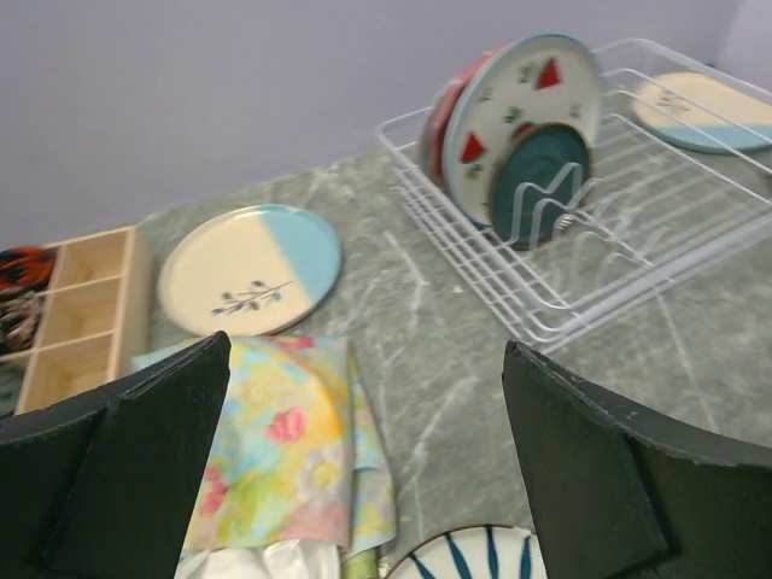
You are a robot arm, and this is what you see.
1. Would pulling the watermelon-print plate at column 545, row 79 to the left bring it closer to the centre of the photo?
Yes
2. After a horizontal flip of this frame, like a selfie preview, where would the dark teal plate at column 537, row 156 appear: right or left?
Left
